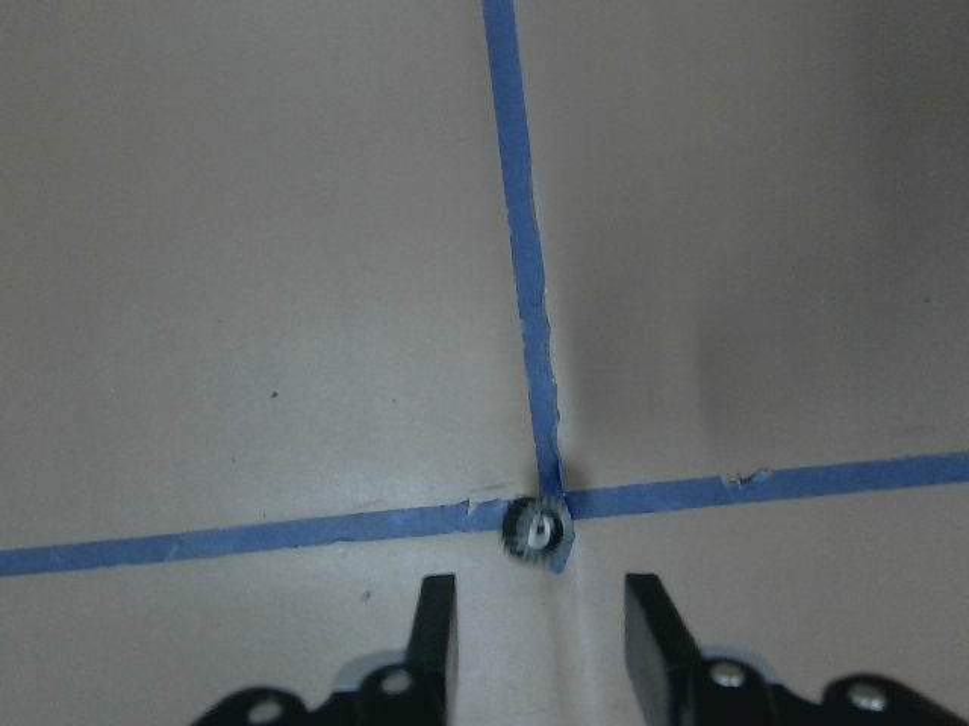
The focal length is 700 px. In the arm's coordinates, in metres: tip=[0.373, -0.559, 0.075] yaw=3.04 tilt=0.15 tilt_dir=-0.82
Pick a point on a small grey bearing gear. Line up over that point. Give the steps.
Small grey bearing gear: pixel (536, 530)
Going straight down, the gripper lands at: (550, 530)
Offset right in the image ≈ -0.005 m
Offset up in the image ≈ -0.001 m
Image right, in the arm's axes = (cos(yaw), sin(yaw)) = (cos(3.04), sin(3.04)) = (-0.995, 0.101)
Image up, in the arm's axes = (-sin(yaw), cos(yaw)) = (-0.101, -0.995)
Move = offset right × image right + offset up × image up = -0.005 × (-0.995, 0.101) + (-0.001) × (-0.101, -0.995) = (0.005, 0.000) m
New position = tip + move = (0.373, -0.559) + (0.005, 0.000) = (0.378, -0.559) m
Length of the move = √(0.005² + 0.000²) = 0.005 m
Lined up already (within 0.02 m)? 0.005 < 0.02, so yes
